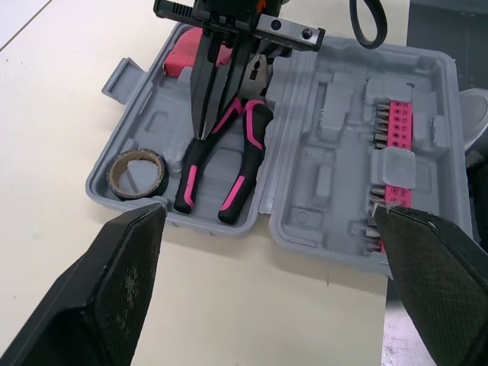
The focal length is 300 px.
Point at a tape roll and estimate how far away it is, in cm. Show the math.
Position in the image: (119, 168)
Opposite edges: (107, 178), (167, 169)
Size in pixels = √((167 - 107)² + (178 - 169)²) = 61 px
Physical size ≈ 4.3 cm
Distance = focal length × physical size / size in pixels = 300 × 4.3 / 61 = 21.1 cm
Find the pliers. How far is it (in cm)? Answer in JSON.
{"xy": [256, 117], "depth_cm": 22.7}
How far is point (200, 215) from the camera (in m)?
0.209
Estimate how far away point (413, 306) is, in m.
0.079
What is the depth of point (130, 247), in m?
0.070
